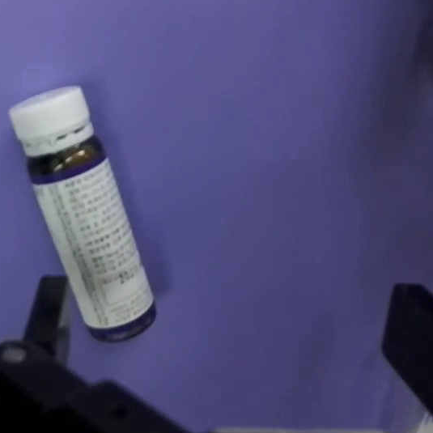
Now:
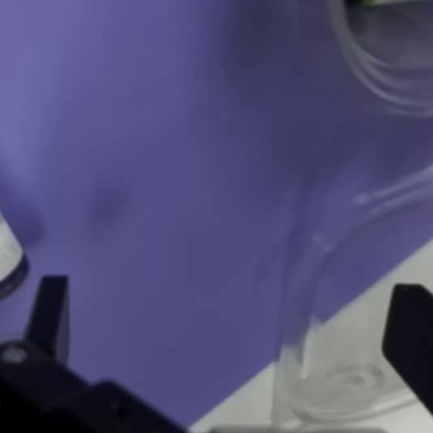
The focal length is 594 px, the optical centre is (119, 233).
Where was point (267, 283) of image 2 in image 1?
[377, 371]
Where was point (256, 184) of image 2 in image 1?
[382, 269]
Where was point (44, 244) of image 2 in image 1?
[173, 294]
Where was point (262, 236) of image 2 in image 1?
[379, 322]
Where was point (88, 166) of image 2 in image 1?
[225, 227]
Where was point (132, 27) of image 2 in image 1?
[289, 108]
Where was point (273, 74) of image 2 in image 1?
[413, 167]
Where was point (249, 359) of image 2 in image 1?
out of view
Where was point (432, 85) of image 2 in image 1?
out of view
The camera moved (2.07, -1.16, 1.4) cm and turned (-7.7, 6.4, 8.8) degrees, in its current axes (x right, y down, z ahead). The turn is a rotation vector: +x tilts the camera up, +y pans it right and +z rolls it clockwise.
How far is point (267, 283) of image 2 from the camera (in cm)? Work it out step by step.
Same point in image 1: (377, 371)
Lens distortion: small
Corrected for the turn = (377, 371) rotated by (7.7, -6.4, -8.8) degrees = (309, 252)
Disparity in x = 309 − 267 = 42 px
Pixels from centre = 309 − 119 = 190 px
Depth = (focal length × move right − pixels from centre × move ahead) ÷ disparity = (594 × 2.07 − 190 × 1.4) ÷ 42 = (1229.58 − 266) ÷ 42 = 963.58 ÷ 42 = 22.9 cm
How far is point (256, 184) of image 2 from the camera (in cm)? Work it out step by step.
Same point in image 1: (382, 269)
Lens distortion: small
Corrected for the turn = (382, 269) rotated by (7.7, -6.4, -8.8) degrees = (304, 155)
Disparity in x = 304 − 256 = 48 px
Pixels from centre = 304 − 119 = 185 px
Depth = (focal length × move right − pixels from centre × move ahead) ÷ disparity = (594 × 2.07 − 185 × 1.4) ÷ 48 = (1229.58 − 259) ÷ 48 = 970.58 ÷ 48 = 20.2 cm
